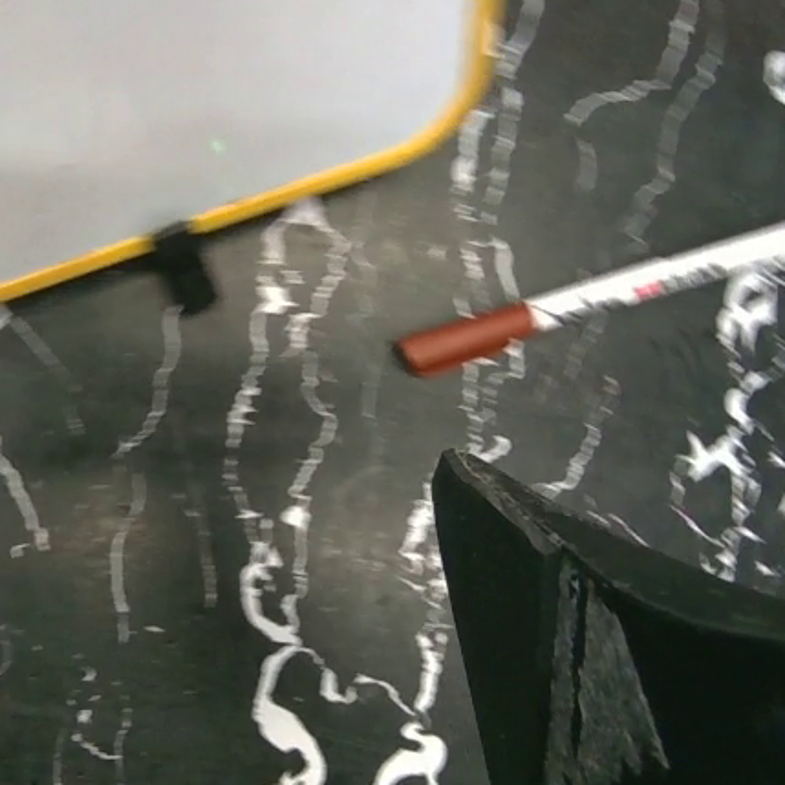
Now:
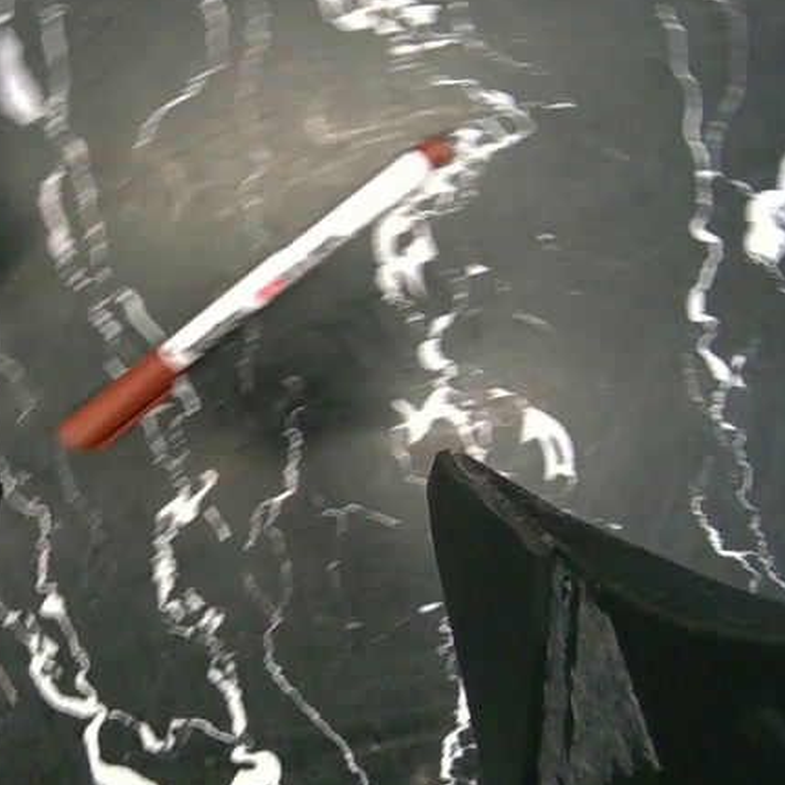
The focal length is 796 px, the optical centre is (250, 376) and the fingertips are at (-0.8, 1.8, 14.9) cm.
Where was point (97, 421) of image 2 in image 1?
[441, 348]
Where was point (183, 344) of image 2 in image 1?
[554, 309]
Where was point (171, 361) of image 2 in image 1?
[534, 319]
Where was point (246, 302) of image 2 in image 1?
[620, 294]
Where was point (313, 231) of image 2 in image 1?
[693, 254]
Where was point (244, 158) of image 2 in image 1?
[651, 169]
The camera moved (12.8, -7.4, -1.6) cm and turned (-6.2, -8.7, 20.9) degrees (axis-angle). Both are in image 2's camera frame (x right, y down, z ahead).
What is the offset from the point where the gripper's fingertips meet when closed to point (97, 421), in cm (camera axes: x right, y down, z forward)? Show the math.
Same point in image 1: (441, 348)
Lens distortion: small
Corrected for the turn = (441, 348) rotated by (6.2, 8.7, -20.9) degrees = (535, 166)
Disparity in x = 535 - 97 = 438 px
Pixels from centre = 535 - 250 = 285 px
Depth = (focal length * move right - pixels from centre * move ahead) / disparity = (796 * 12.8 - 285 * (-1.6)) / 438 = (10188.8 - (-456)) / 438 = 10644.8 / 438 = 24.3 cm
Right of the camera = (x - centre x) * depth / focal length = (97 - 250) * 24.3 / 796 = -4.7 cm
Down from the camera = (y - centre y) * depth / focal length = (421 - 376) * 24.3 / 796 = 1.4 cm
From the fingertips = (right, down, depth) - fingertips = (-4.7, 1.4, 24.3) - (-0.8, 1.8, 14.9) = (-3.9, -0.4, 9.4) cm
Between the fingers? no
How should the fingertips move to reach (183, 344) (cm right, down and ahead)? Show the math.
Same point in image 1: (554, 309)
Lens distortion: small
Corrected for the turn = (554, 309) rotated by (6.2, 8.7, -20.9) degrees = (643, 77)
Disparity in x = 643 - 183 = 460 px
Pixels from centre = 643 - 250 = 393 px
Depth = (focal length * move right - pixels from centre * move ahead) / disparity = (796 * 12.8 - 393 * (-1.6)) / 460 = (10188.8 - (-628.8)) / 460 = 10817.6 / 460 = 23.5 cm
Right of the camera = (x - centre x) * depth / focal length = (183 - 250) * 23.5 / 796 = -2.0 cm
Down from the camera = (y - centre y) * depth / focal length = (344 - 376) * 23.5 / 796 = -0.9 cm
From the fingertips = (right, down, depth) - fingertips = (-2.0, -0.9, 23.5) - (-0.8, 1.8, 14.9) = (-1.2, -2.7, 8.6) cm
Between the fingers? no
